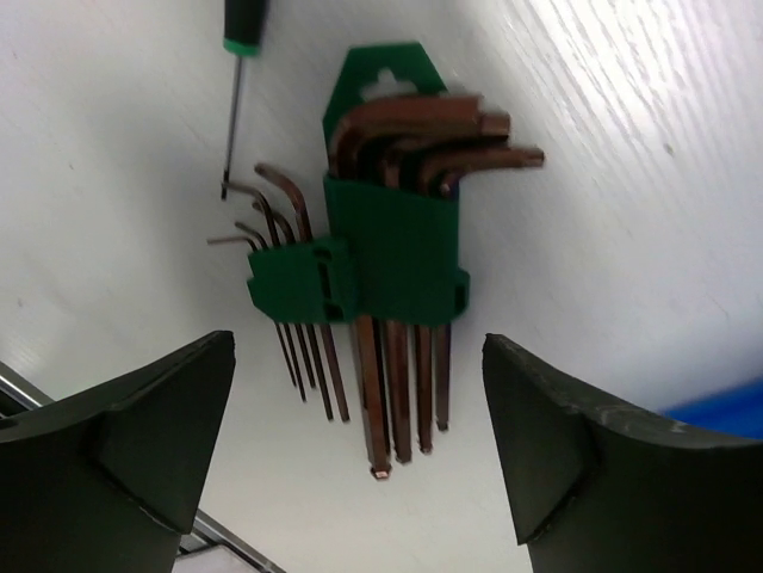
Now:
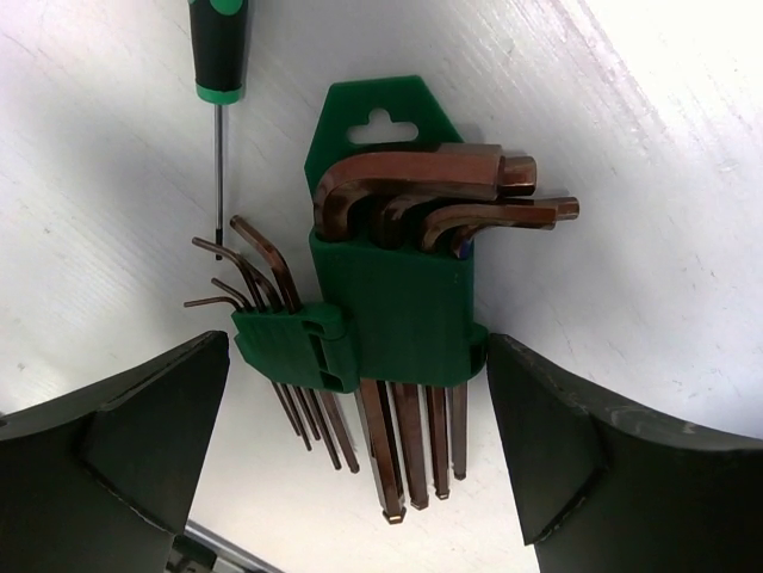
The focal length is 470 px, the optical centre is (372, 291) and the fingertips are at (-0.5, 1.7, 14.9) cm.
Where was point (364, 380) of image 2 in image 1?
[361, 317]
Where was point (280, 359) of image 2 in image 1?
[287, 296]
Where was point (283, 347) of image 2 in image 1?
[291, 283]
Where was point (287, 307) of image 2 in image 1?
[300, 242]
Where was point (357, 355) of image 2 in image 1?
[358, 287]
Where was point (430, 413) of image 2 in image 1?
[418, 357]
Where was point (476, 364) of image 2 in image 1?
[460, 306]
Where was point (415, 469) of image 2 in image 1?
[401, 421]
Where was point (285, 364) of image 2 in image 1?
[291, 301]
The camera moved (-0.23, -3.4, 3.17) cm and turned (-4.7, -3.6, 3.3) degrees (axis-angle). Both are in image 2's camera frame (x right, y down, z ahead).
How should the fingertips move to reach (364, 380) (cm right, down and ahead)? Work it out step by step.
In image 1: (361, 317)
Lens distortion: small
Without the rotation = (361, 317) rotated by (4.7, 3.6, -3.3) degrees = (391, 278)
Disparity in y = 278 - 380 = -102 px
Pixels from centre = 278 - 291 = -13 px
Depth = (focal length * move down - pixels from centre * move ahead) / disparity = (470 * (-3.4) - (-13) * 3.17) / (-102) = (-1598 - (-41.21)) / (-102) = -1556.79 / (-102) = 15.3 cm
Right of the camera = (x - centre x) * depth / focal length = (364 - 372) * 15.3 / 470 = -0.3 cm
Down from the camera = (y - centre y) * depth / focal length = (380 - 291) * 15.3 / 470 = 2.9 cm
From the fingertips = (right, down, depth) - fingertips = (-0.3, 2.9, 15.3) - (-0.5, 1.7, 14.9) = (0.2, 1.2, 0.4) cm
Between the fingers? maybe
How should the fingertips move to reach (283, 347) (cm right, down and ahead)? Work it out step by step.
In image 1: (291, 283)
Lens distortion: small
Without the rotation = (291, 283) rotated by (4.7, 3.6, -3.3) degrees = (319, 248)
Disparity in y = 248 - 347 = -99 px
Pixels from centre = 248 - 291 = -43 px
Depth = (focal length * move down - pixels from centre * move ahead) / disparity = (470 * (-3.4) - (-43) * 3.17) / (-99) = (-1598 - (-136.31)) / (-99) = -1461.69 / (-99) = 14.8 cm
Right of the camera = (x - centre x) * depth / focal length = (283 - 372) * 14.8 / 470 = -2.8 cm
Down from the camera = (y - centre y) * depth / focal length = (347 - 291) * 14.8 / 470 = 1.8 cm
From the fingertips = (right, down, depth) - fingertips = (-2.8, 1.8, 14.8) - (-0.5, 1.7, 14.9) = (-2.3, 0.1, -0.1) cm
Between the fingers? maybe
